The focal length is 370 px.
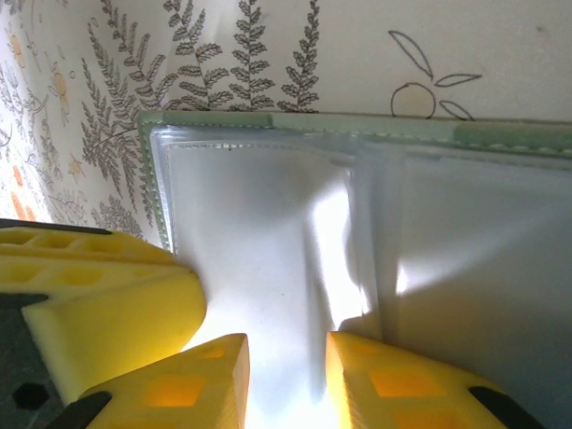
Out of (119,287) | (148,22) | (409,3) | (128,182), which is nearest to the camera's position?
(409,3)

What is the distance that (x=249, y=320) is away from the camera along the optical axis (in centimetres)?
11.7

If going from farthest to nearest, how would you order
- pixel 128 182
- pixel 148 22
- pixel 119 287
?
pixel 128 182, pixel 148 22, pixel 119 287

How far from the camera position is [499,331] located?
0.068m

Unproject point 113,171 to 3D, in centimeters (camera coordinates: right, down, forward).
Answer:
(-8.0, -2.0, 16.7)

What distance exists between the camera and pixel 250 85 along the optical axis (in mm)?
93

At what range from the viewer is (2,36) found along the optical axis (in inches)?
8.49

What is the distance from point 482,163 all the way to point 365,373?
0.043 metres

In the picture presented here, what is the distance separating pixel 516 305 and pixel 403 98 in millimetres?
43

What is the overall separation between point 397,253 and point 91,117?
0.499 ft

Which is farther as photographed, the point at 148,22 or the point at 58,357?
the point at 148,22

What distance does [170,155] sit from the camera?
4.92 inches

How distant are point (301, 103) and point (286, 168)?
1.6 cm

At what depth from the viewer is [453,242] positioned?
6.9cm

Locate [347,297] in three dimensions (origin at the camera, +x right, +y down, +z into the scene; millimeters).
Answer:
(15, 20, 88)

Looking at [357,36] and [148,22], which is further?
[148,22]

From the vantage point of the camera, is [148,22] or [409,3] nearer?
[409,3]

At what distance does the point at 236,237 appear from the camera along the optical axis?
111mm

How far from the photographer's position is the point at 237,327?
122 mm

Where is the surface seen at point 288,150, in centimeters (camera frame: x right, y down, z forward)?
(0.1, -1.5, 8.7)

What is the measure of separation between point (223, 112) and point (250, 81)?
0.045 ft

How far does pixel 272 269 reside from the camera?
10.4cm
